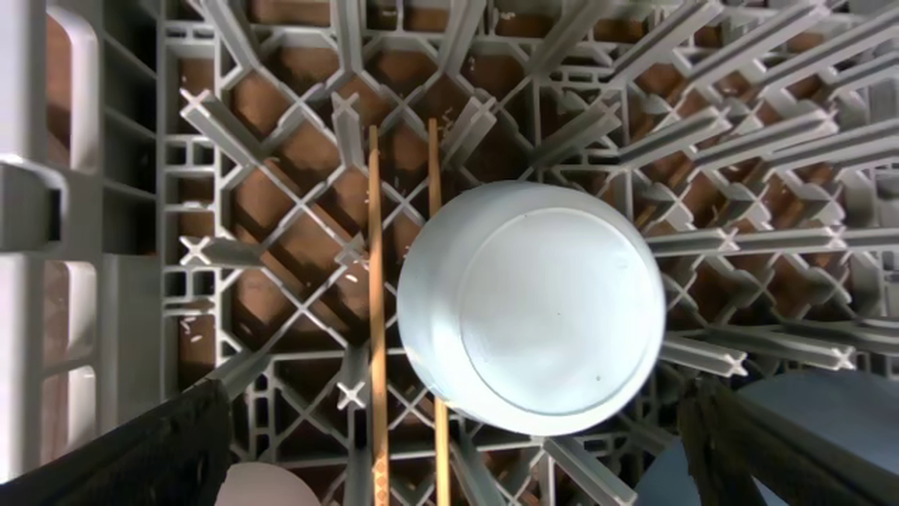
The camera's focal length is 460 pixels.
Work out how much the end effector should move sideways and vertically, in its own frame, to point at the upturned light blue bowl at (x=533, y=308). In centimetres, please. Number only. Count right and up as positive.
[3.3, -2.2]

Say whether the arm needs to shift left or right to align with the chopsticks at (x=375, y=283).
left

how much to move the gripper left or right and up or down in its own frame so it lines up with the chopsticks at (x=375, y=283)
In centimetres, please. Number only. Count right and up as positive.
[-3.7, -4.2]

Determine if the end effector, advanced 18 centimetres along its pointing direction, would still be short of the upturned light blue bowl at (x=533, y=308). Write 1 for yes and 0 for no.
0

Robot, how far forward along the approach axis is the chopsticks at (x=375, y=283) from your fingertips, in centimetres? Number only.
13.5

